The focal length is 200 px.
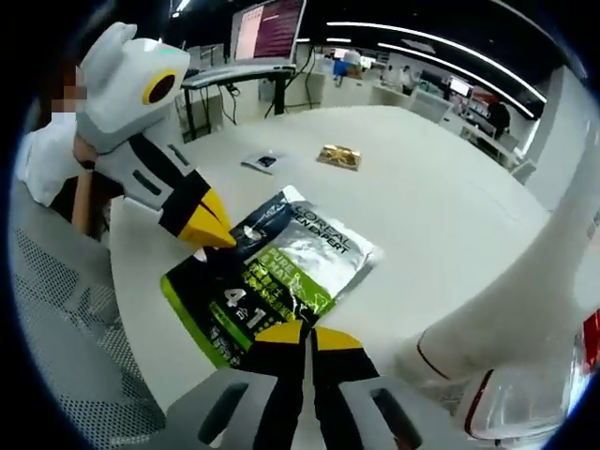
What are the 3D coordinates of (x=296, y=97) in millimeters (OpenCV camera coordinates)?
(-275, -2418, 2902)

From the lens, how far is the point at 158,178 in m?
0.105

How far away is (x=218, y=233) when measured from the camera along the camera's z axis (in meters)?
0.138

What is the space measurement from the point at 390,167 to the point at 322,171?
0.396ft

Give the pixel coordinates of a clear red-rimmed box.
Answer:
(525, 403)

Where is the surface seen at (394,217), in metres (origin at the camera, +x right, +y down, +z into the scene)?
(0.092, -0.019, 0.209)

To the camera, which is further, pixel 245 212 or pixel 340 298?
pixel 245 212

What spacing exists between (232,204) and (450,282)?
0.788 feet

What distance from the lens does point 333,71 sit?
82.44 inches

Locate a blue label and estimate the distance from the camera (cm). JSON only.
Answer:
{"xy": [262, 161], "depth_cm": 25.8}

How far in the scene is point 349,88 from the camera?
205.4cm

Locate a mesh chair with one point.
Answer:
(66,309)

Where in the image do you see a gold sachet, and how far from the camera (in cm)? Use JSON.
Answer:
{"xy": [339, 155], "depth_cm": 29.0}

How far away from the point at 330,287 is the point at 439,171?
0.338 meters

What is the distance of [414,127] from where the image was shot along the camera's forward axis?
21.21 inches

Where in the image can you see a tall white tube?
[525,291]

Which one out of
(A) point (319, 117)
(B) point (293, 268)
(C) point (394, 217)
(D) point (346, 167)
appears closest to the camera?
(B) point (293, 268)

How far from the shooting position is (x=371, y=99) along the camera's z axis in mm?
1943

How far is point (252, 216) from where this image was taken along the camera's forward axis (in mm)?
170

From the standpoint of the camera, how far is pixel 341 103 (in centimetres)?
226.6

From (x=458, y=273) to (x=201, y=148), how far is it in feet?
1.387

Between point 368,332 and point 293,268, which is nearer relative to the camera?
point 368,332
